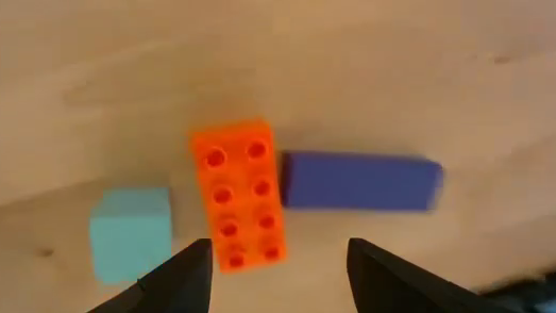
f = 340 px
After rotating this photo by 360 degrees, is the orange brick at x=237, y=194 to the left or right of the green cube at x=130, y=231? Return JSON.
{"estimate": "right"}
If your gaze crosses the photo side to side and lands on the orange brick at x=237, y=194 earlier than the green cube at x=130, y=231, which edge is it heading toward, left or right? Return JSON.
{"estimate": "left"}
